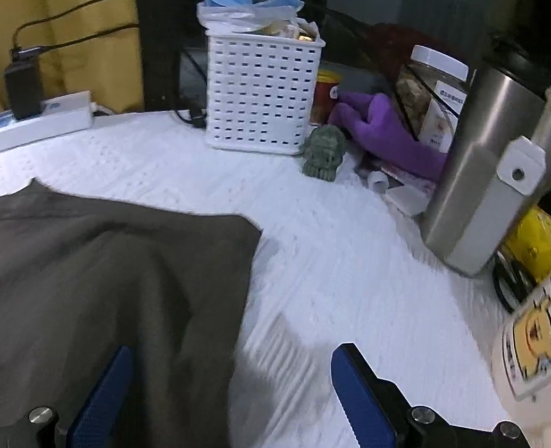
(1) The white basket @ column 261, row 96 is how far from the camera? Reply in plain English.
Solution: Depth: 274 millimeters.
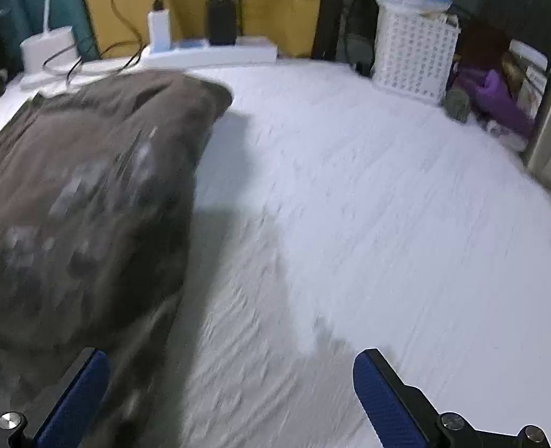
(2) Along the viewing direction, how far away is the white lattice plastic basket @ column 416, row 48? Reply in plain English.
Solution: It's 342 millimeters away.
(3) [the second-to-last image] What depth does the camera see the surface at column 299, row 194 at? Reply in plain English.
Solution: About 269 millimeters from the camera.
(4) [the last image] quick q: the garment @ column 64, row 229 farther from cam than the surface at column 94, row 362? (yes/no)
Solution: Yes
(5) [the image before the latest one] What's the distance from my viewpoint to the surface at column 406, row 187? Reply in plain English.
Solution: About 286 millimeters.
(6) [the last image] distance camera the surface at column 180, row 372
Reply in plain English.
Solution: Approximately 135 millimeters.
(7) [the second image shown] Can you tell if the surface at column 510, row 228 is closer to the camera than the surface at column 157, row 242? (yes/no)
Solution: No
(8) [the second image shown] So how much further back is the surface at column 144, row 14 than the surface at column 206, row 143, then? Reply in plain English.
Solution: By about 134 millimeters.
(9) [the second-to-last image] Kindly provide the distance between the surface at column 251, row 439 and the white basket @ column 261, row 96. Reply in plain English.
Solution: Close to 256 millimeters.
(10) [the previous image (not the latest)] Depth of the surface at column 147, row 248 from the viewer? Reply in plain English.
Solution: I'd estimate 186 millimeters.
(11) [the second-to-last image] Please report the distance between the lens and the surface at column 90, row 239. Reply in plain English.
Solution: 183 millimeters or so.
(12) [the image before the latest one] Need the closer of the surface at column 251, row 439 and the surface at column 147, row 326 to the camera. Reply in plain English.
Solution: the surface at column 251, row 439
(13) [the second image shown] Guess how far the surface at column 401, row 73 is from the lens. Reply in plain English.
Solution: About 372 millimeters from the camera.
